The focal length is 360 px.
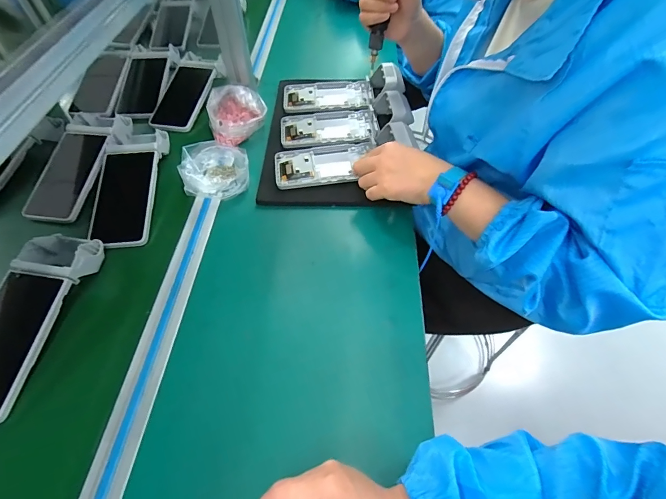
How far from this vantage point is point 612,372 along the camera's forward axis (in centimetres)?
127.9

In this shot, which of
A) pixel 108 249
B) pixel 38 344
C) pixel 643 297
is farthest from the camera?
pixel 108 249

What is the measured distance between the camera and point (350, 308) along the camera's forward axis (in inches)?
18.64

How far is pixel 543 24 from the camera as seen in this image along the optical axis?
1.242 ft

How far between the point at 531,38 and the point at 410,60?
295 mm

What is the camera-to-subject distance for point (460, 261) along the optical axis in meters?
0.551

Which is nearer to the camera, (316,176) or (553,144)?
(553,144)

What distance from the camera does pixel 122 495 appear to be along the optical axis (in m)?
0.339

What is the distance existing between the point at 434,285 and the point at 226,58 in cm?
56.5

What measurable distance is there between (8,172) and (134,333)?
0.395 metres

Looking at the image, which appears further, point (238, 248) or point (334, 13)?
point (334, 13)

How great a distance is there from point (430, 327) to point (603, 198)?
1.091ft

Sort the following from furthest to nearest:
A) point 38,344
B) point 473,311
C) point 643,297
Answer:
1. point 473,311
2. point 38,344
3. point 643,297

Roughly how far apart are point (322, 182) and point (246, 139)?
0.189m

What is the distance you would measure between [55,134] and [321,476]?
72.3 cm

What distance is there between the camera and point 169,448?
361 mm

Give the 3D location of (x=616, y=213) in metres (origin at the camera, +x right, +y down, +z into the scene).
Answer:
(0.259, -0.033, 0.328)

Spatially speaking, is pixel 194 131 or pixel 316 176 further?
pixel 194 131

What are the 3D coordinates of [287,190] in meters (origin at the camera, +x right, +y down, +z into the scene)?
(-0.071, -0.092, 0.560)

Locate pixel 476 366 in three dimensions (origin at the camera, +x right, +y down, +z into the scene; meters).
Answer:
(0.470, 0.382, 1.177)

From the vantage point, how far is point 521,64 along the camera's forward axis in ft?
1.254

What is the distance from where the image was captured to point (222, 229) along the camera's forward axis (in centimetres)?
53.1

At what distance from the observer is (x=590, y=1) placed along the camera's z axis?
32.6 cm
